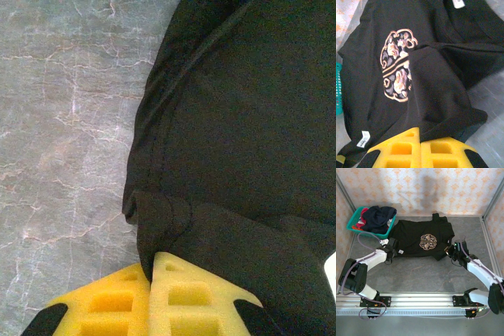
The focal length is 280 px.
The spot at pixel (17, 22) lies at roughly 16.5 cm from the camera.
The distance from the spot at pixel (153, 132) to the spot at pixel (56, 216) is 6.9 cm.
From where the picture was taken, the spot at pixel (112, 203) is about 14.7 cm away.
Comparing the spot at pixel (232, 144) with the spot at pixel (121, 272), the nearer to the camera is the spot at pixel (121, 272).
The distance from the spot at pixel (112, 203) to the spot at pixel (232, 144) is 7.2 cm.
The camera is separated from the spot at pixel (221, 86) by 15.7 cm.
The range from the camera to the spot at pixel (56, 216) is 14.5 cm.
